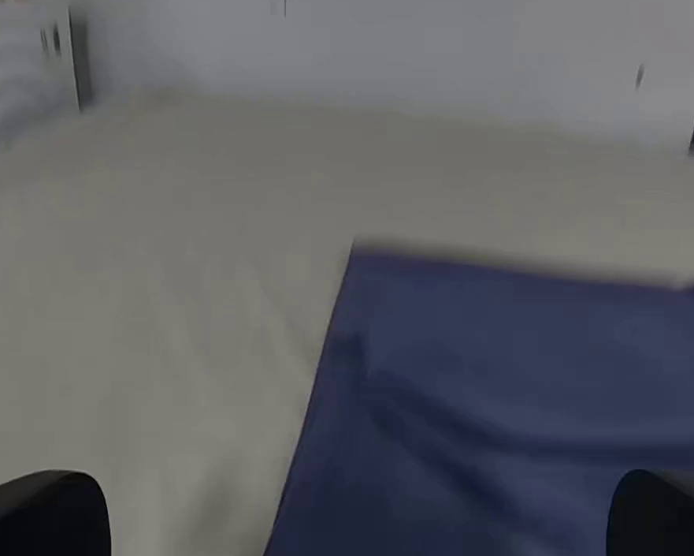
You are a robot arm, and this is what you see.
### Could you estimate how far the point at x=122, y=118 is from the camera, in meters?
0.854 m

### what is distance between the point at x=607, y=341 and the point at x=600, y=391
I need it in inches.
2.5 in

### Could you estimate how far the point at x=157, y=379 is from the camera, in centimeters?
29.3 cm

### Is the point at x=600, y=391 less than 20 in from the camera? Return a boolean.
True

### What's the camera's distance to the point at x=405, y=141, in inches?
30.2 in

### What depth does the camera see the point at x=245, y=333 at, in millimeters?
337 mm

